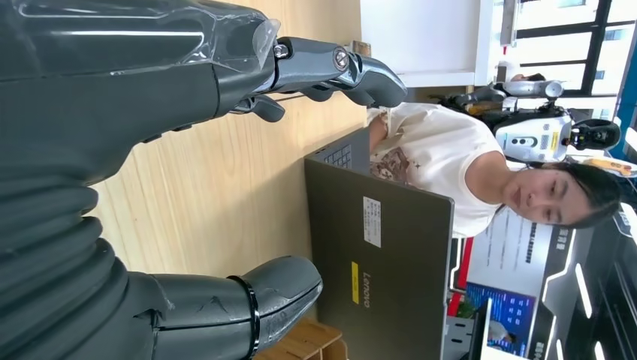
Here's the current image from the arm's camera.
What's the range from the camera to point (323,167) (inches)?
18.7 inches, roughly.
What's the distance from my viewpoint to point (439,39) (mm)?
Its depth is about 559 millimeters.
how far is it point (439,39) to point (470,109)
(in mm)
Looks like 1789 millimeters.
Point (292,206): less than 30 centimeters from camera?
no
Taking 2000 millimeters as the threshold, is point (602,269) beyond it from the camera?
yes
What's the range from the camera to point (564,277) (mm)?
Depth: 4810 millimeters.
